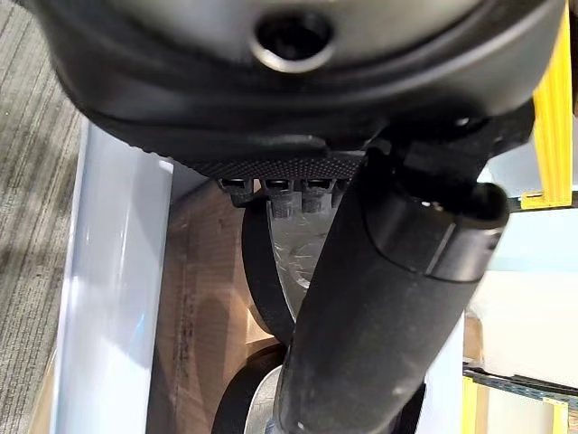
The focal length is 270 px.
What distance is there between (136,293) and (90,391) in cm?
5.1

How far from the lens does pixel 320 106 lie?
51 millimetres

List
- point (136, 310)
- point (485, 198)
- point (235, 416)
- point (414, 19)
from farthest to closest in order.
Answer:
1. point (235, 416)
2. point (136, 310)
3. point (485, 198)
4. point (414, 19)

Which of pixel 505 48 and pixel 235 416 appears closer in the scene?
pixel 505 48

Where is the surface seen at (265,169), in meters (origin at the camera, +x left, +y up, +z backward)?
(0.012, 0.018, -0.086)

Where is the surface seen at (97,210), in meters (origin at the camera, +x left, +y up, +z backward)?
(0.106, 0.009, -0.141)

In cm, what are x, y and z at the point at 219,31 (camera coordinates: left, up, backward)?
(1.3, 3.1, -4.3)

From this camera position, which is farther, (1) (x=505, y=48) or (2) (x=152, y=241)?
(2) (x=152, y=241)

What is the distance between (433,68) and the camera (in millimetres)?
42

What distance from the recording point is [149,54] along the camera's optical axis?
0.04 metres

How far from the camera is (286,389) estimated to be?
9.1 centimetres

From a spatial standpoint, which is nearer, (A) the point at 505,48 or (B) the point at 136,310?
(A) the point at 505,48

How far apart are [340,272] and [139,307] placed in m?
0.13

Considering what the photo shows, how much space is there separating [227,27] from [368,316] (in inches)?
2.52

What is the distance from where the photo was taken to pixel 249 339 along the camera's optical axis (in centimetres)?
20.9

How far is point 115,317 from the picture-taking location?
0.469 feet

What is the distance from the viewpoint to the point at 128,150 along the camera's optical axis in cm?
14.6

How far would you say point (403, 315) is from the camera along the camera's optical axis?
0.06 metres

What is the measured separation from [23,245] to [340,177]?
60.8 centimetres

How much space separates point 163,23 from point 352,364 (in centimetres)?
8.3

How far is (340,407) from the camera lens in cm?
8.1

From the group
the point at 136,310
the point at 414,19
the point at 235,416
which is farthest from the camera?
the point at 235,416

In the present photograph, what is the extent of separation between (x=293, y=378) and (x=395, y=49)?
0.289 feet
